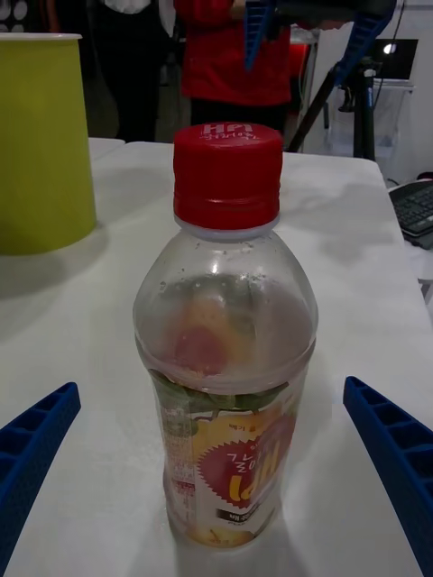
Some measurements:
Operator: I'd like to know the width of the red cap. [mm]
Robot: 29
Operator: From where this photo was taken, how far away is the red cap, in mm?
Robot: 89
